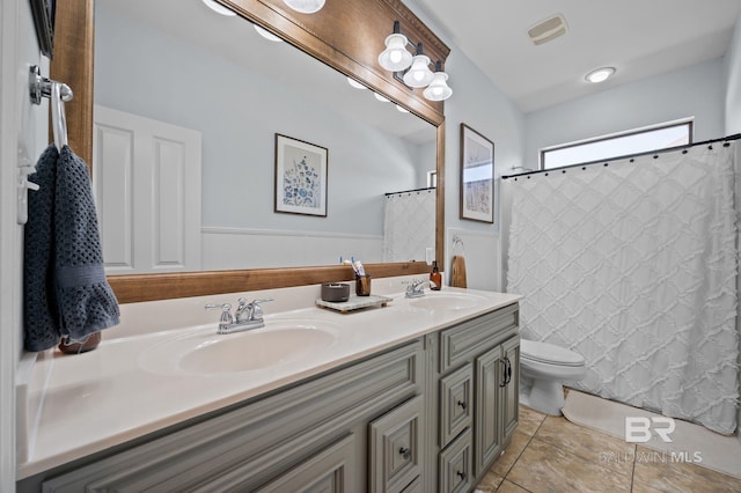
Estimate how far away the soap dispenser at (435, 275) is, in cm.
186.3
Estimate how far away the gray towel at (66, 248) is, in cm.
50.5
